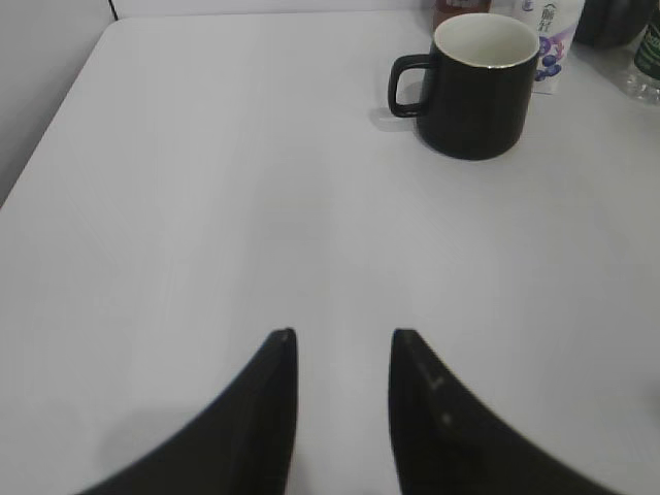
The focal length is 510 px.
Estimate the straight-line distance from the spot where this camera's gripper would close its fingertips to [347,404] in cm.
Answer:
17.7

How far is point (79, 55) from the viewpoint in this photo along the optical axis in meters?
0.56

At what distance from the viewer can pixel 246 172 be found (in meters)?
0.42

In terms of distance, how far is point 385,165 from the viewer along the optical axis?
42.2 cm

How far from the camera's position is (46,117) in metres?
0.52

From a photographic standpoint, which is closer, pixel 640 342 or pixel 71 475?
pixel 71 475

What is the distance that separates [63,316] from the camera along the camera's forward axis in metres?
0.33

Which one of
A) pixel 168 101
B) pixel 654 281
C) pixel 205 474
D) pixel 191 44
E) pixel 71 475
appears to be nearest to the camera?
pixel 205 474

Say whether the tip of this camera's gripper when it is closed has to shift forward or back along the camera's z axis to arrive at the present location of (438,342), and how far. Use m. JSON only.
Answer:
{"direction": "forward", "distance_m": 0.189}

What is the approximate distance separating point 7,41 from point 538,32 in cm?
47.5

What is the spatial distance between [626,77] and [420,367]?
1.661 ft

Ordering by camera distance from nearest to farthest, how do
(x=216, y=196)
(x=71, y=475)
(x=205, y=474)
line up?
(x=205, y=474) → (x=71, y=475) → (x=216, y=196)

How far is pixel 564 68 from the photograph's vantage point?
51.8cm

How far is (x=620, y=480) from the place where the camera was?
0.26m

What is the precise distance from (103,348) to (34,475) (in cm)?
7.5

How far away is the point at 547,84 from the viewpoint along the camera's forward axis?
48.1 centimetres

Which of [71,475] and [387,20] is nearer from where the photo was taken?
[71,475]

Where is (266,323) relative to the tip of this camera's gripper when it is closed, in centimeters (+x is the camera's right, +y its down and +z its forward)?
(-4.3, 2.7, 20.2)

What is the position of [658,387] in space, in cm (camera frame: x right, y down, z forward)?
(18.4, 8.8, 28.7)

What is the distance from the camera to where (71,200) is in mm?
403

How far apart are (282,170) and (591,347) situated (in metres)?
0.26

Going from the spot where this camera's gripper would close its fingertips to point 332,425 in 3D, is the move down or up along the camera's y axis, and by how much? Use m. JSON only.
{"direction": "down", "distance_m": 0.075}

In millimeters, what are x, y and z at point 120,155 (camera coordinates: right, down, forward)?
(-181, -65, 440)

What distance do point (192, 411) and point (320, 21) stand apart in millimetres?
472

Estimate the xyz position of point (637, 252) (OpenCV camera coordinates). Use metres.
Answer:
(0.212, 0.015, 0.353)

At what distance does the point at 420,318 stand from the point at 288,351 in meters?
0.23
